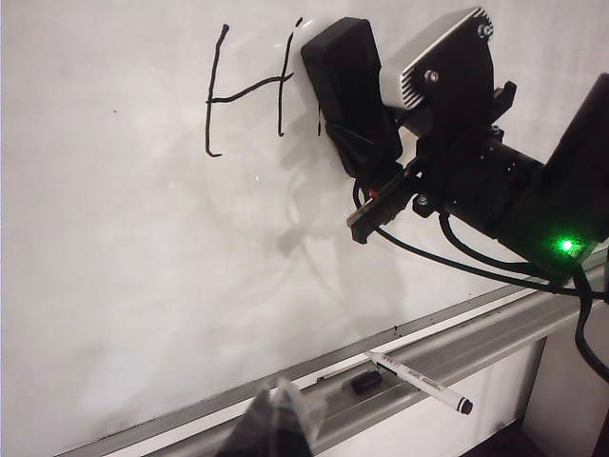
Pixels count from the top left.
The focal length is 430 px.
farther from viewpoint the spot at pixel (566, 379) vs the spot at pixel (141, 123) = The spot at pixel (566, 379).
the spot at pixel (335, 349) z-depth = 48.1 centimeters.
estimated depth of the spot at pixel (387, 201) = 29.5 centimeters.
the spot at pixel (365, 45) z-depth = 31.7 centimeters.
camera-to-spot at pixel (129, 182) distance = 30.2 centimeters.
